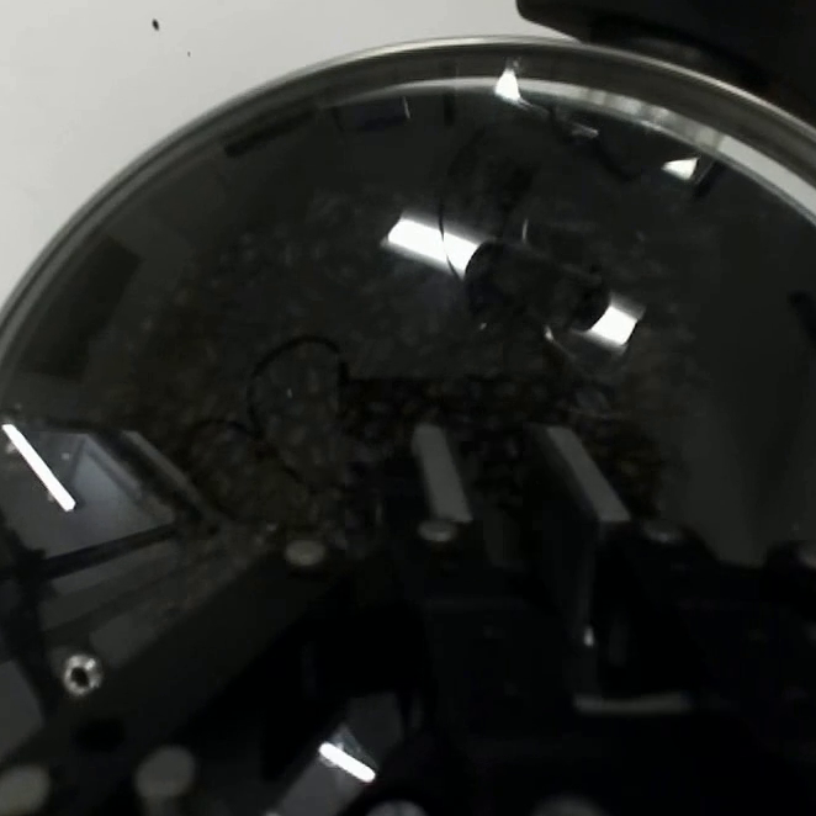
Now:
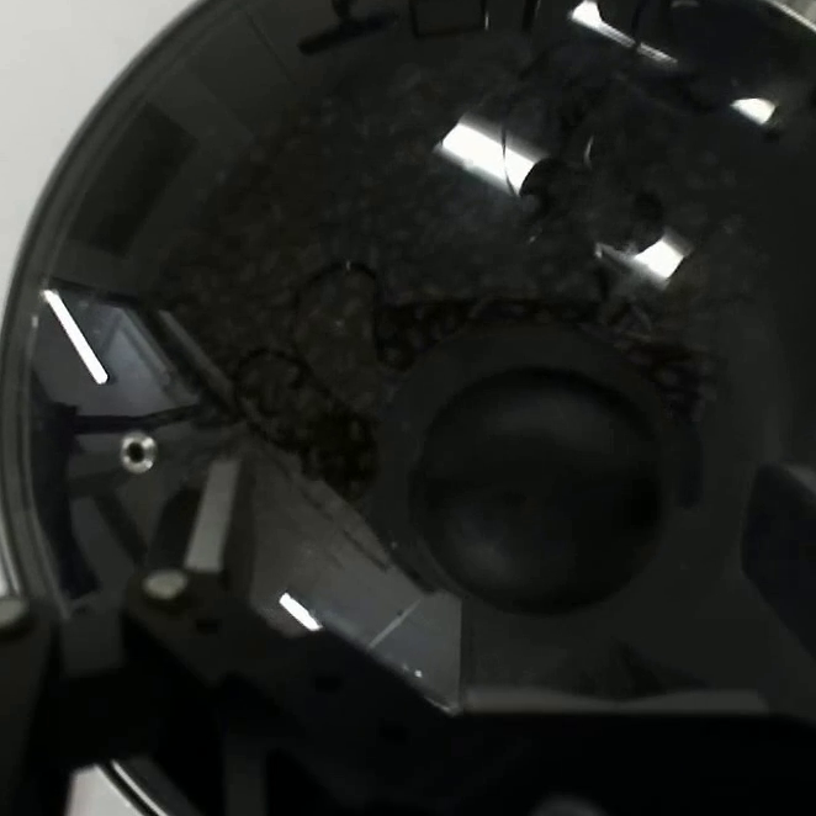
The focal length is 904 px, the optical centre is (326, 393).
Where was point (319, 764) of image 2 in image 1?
on the gripper
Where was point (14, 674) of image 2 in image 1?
on the gripper
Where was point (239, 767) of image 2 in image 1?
on the gripper
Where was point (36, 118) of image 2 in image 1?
out of view
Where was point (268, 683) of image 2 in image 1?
on the gripper
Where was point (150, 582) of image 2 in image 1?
on the gripper
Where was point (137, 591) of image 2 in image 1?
on the gripper
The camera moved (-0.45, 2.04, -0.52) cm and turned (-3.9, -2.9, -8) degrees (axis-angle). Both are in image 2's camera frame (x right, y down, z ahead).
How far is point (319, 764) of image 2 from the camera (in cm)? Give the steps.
Same point in image 1: it moves with the camera, so can't triangulate
Estimated depth: about 8.6 cm
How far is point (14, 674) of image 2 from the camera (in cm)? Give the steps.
Same point in image 1: it moves with the camera, so can't triangulate
Estimated depth: about 9.9 cm
